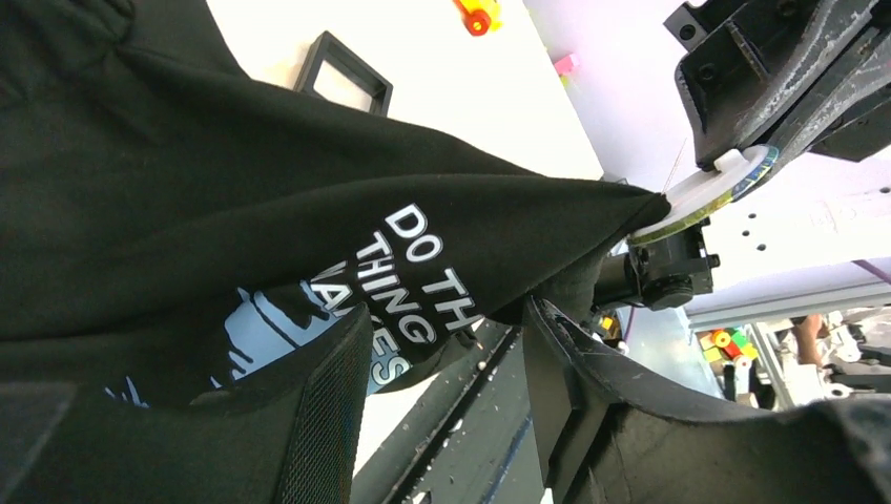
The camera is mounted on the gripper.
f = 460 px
**Question:** Does the TCP fall short of the soft black cloth garment at x=140, y=163 after 5cm along its heading? Yes or no?
**Answer:** yes

